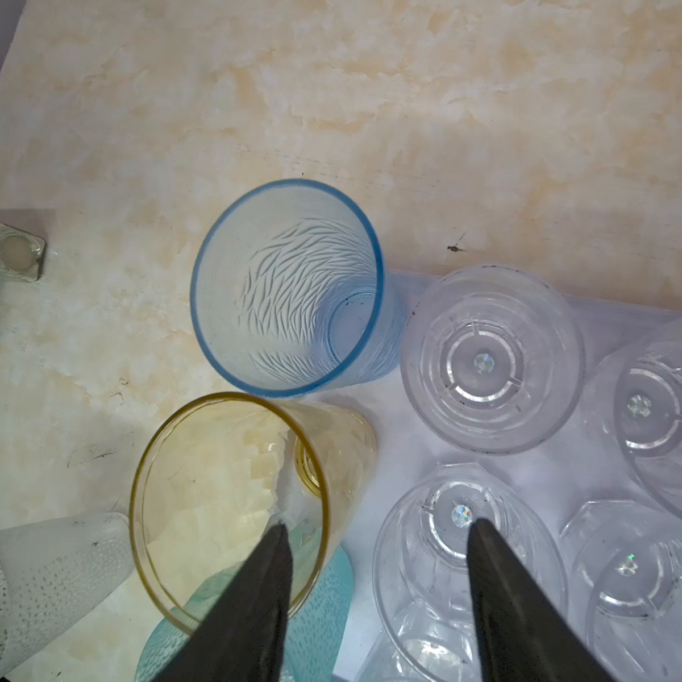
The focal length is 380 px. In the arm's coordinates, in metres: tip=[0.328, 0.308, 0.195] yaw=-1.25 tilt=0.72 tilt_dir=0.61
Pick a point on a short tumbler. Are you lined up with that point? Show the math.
Short tumbler: pixel (297, 308)
Where the gripper would land if lowered straight down: (437, 459)
Gap right in the picture: about -0.077 m
Gap up in the picture: about 0.090 m
Picture right, in the arm's axes = (cos(yaw), sin(yaw)) = (cos(-1.25), sin(-1.25)) = (0.315, -0.949)
Picture up, in the arm's axes = (-sin(yaw), cos(yaw)) = (0.949, 0.315)
Move = gap right * picture right + gap up * picture up = -0.077 * (0.315, -0.949) + 0.090 * (0.949, 0.315) = (0.061, 0.101) m
Goal = tip + move = (0.328, 0.308) + (0.061, 0.101) = (0.389, 0.409) m
Distance to move = sqrt(0.061^2 + 0.101^2) = 0.118 m
Lined up (within 0.02 m)? 0.118 >= 0.02, so no
